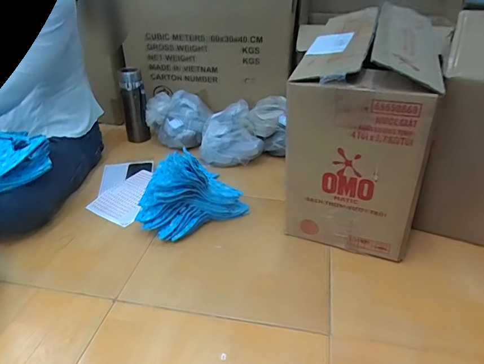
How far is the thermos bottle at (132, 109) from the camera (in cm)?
127.5
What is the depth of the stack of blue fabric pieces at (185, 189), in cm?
88.0
